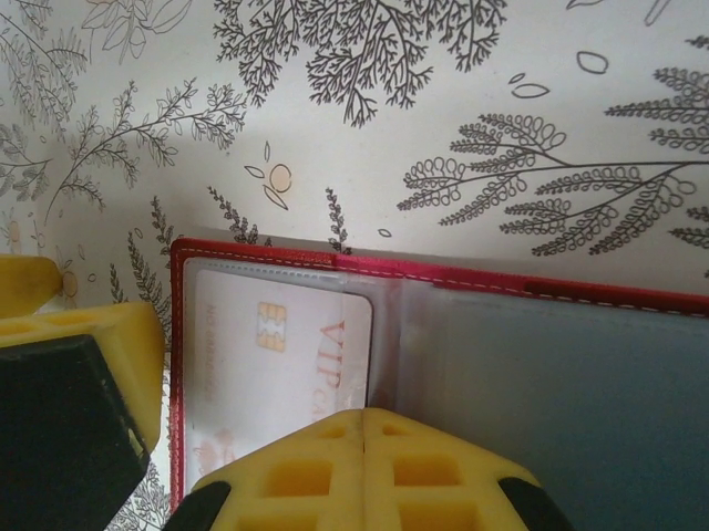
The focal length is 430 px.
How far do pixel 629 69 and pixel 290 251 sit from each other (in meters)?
0.08

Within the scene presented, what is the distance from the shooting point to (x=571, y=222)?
2.97 inches

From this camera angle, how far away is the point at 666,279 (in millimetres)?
69

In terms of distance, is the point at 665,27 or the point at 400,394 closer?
the point at 665,27

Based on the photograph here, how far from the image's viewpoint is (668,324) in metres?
0.07

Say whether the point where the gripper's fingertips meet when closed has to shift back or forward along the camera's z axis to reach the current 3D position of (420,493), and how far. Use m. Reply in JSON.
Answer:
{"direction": "back", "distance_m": 0.034}

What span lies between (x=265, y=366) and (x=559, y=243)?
0.253 ft

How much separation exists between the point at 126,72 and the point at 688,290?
167 mm

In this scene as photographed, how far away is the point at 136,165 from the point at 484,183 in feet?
0.39

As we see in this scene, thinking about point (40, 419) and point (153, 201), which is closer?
point (40, 419)

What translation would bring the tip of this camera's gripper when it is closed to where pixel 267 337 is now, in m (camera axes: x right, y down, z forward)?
(-0.025, -0.017, 0.019)

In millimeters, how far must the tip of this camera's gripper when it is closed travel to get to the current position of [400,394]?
11

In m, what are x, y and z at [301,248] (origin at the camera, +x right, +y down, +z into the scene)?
(-0.014, -0.004, 0.109)

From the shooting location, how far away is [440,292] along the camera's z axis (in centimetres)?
8.8

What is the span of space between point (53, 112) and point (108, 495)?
6.19 inches

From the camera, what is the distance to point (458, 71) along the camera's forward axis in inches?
3.31

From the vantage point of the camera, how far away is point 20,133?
0.20 meters

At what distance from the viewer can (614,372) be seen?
2.85 inches

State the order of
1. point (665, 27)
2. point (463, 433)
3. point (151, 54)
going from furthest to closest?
point (151, 54), point (463, 433), point (665, 27)

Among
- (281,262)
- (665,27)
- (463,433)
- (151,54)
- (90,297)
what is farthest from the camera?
(90,297)

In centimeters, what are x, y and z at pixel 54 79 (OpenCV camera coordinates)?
(-12.3, -7.5, 17.3)

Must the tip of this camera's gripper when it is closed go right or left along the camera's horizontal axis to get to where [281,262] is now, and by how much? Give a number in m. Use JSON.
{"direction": "left", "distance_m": 0.020}

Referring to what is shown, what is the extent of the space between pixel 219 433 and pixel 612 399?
0.335 ft

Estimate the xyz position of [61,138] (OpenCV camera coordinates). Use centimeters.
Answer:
(-12.1, -5.2, 17.4)

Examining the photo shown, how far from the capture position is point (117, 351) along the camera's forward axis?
0.09 meters

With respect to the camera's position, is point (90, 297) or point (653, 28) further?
point (90, 297)

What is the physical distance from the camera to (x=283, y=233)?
0.368ft
